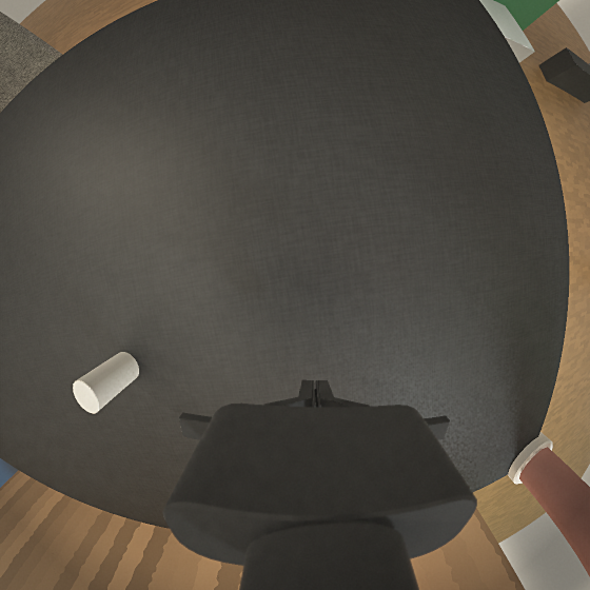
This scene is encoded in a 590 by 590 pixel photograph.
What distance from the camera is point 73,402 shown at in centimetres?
22.2

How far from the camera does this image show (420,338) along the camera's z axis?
0.20 meters

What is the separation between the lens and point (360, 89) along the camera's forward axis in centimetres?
16.8

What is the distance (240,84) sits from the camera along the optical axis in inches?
6.60

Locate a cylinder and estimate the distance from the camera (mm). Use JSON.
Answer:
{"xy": [105, 381], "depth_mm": 161}

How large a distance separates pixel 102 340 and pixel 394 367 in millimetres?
277

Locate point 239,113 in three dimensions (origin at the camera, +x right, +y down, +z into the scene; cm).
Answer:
(-4.5, -14.8, 17.3)

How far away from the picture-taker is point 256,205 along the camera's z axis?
18.6 centimetres

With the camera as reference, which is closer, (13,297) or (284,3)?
(284,3)

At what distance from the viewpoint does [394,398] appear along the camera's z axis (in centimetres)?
21.3

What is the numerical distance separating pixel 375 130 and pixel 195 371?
0.832ft

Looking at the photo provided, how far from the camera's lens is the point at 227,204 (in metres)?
0.19

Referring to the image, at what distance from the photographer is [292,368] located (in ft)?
0.68

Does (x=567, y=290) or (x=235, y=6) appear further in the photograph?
(x=567, y=290)

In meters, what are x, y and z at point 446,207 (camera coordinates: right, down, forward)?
(0.127, -0.074, 0.184)

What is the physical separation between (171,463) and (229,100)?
369 millimetres

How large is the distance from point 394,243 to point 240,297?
0.416 ft
